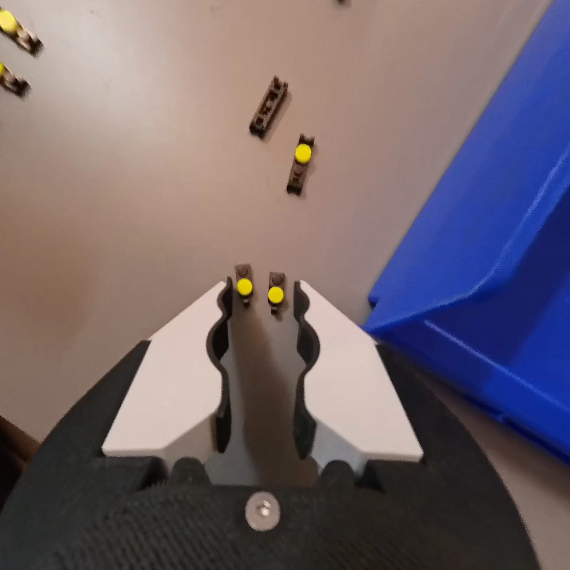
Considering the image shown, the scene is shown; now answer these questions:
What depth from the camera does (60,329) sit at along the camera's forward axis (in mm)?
148

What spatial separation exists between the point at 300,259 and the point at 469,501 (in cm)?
12.3

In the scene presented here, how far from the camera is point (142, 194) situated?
0.508 ft

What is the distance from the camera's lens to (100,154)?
0.153 metres

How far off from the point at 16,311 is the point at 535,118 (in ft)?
0.757

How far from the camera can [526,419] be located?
118 millimetres

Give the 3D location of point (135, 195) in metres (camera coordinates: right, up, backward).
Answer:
(-0.080, 0.047, -0.154)

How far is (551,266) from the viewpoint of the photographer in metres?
0.172

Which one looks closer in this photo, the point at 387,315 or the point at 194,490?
the point at 194,490

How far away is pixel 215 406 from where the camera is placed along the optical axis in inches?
2.71

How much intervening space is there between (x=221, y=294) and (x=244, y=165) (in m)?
0.080

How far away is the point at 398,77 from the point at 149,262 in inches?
6.46

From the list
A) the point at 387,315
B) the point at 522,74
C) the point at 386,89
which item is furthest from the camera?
the point at 386,89

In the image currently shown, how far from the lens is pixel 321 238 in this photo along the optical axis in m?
0.163

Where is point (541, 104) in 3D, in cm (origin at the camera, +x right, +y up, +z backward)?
(7.6, 5.3, -9.8)

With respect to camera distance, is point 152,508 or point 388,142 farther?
point 388,142

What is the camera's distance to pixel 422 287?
9.4 cm
